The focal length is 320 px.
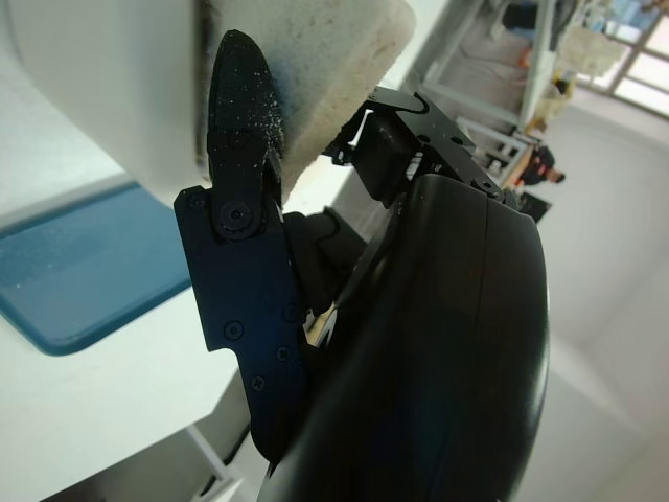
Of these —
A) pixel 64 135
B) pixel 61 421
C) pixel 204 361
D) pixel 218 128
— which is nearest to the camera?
pixel 218 128

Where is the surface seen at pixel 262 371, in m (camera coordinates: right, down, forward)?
(-0.014, 0.029, 0.072)

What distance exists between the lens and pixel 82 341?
14.13 inches

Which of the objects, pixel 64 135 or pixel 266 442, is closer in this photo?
pixel 266 442

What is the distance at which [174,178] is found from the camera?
147mm

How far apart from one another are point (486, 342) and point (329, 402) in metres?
0.032

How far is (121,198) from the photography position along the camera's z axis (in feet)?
0.996

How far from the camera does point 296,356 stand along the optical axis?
0.073m

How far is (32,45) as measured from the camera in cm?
17.0

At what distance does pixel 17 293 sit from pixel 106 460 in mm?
415

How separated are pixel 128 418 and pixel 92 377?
15.7 cm

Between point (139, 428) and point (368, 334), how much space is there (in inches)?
26.38

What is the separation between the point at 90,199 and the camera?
28.2cm

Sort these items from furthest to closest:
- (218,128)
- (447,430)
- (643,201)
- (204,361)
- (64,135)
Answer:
(643,201) → (204,361) → (64,135) → (218,128) → (447,430)

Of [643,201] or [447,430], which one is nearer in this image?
[447,430]

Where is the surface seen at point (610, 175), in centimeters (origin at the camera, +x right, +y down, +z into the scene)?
(273.9, -69.1, 297.9)

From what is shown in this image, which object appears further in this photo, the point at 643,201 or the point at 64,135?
the point at 643,201

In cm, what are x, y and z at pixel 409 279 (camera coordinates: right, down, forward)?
(1.7, 0.6, 6.3)

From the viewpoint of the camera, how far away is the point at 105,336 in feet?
1.220

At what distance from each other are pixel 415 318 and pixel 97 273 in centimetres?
37.6

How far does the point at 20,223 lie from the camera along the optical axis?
24.9cm

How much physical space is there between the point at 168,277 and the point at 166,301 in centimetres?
4.3

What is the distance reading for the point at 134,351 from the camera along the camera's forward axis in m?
0.441
